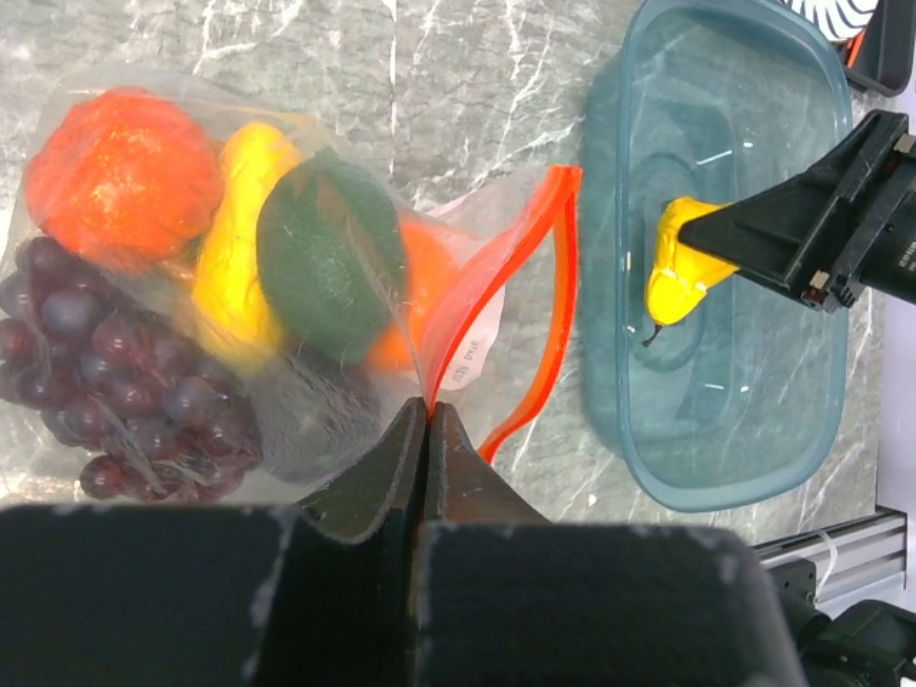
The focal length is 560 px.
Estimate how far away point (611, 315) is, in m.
0.446
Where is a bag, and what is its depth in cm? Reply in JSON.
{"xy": [226, 301], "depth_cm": 25.4}
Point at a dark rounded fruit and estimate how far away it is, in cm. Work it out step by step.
Pixel: (72, 314)
Endpoints: (43, 304), (98, 323)
Size in pixels = √((98 − 43)² + (323 − 304)²) = 58 px
Actual size ≈ 2.3 cm
Depth = focal length × actual size / size in pixels = 560 × 2.3 / 58 = 22.2 cm
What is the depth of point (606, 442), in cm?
45.0
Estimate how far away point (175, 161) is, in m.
0.241
